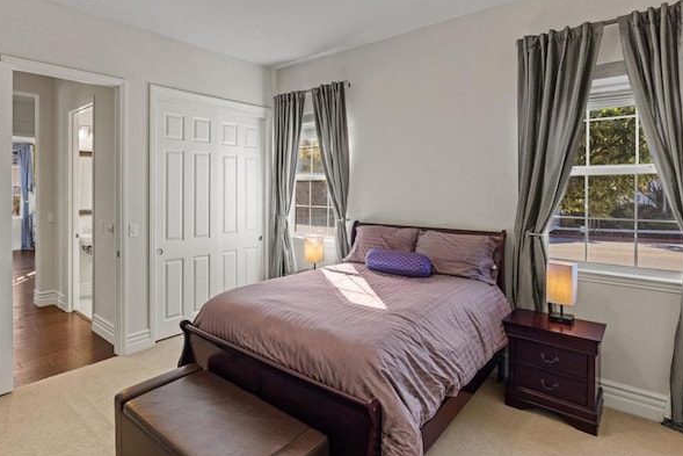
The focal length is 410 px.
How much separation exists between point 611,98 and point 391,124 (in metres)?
1.74

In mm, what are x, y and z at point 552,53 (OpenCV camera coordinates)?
(1449, -1193, 2775)

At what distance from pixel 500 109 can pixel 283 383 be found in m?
2.54

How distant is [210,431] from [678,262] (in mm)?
2915

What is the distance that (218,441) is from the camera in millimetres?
1634

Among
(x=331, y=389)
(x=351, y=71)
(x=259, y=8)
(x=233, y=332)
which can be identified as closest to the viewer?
(x=331, y=389)

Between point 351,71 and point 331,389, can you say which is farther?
point 351,71

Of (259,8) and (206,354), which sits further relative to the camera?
(259,8)

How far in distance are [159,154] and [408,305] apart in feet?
9.12

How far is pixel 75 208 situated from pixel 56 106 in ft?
3.98

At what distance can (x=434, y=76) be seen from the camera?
138 inches

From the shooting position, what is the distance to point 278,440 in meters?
1.66

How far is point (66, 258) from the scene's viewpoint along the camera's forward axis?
15.3 feet

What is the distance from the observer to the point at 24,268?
23.0 ft

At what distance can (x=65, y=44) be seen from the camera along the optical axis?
315 centimetres

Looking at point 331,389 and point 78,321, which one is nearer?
point 331,389

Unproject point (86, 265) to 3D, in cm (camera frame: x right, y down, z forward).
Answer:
(-332, 48, 535)

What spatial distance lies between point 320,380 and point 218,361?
2.50 ft

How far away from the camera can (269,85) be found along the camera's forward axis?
479 cm

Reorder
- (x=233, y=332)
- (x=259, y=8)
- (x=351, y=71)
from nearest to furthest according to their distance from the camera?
(x=233, y=332) < (x=259, y=8) < (x=351, y=71)

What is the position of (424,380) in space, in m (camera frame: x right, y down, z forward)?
(0.39, 0.71, 1.91)

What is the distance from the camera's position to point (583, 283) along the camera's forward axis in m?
2.86

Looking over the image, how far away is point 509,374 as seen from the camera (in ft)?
8.93
